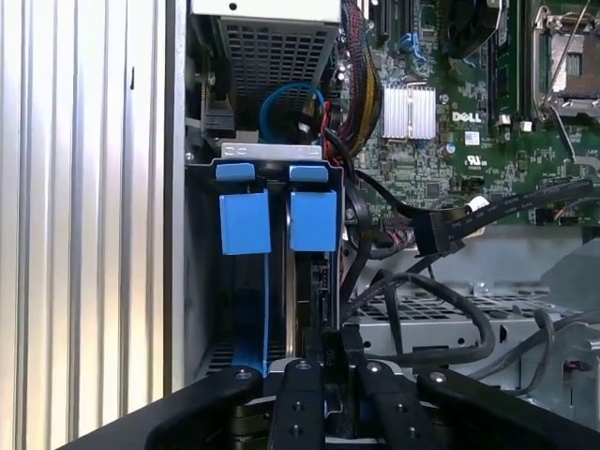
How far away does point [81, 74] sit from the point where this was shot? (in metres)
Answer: 0.301
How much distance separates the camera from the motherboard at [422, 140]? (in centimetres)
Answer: 30.8
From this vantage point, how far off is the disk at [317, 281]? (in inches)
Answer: 6.7
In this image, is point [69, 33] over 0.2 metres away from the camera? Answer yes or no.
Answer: Yes.
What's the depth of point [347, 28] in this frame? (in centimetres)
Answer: 22.9
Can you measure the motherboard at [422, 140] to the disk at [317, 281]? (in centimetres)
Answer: 19.4
